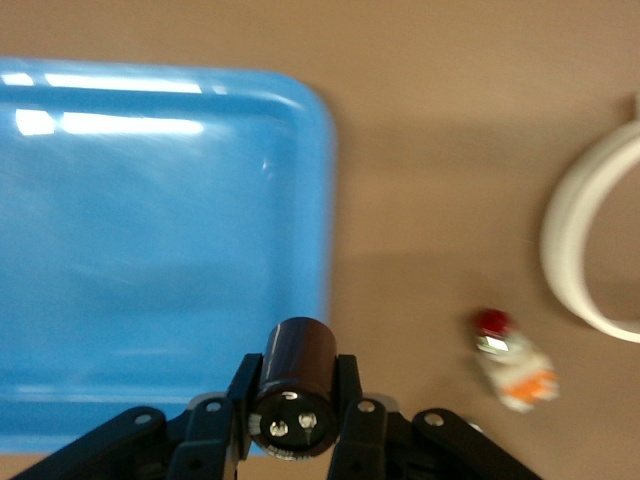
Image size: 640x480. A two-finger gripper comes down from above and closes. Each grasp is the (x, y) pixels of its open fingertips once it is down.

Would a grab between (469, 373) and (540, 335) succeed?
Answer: Yes

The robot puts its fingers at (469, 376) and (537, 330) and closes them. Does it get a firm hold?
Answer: Yes

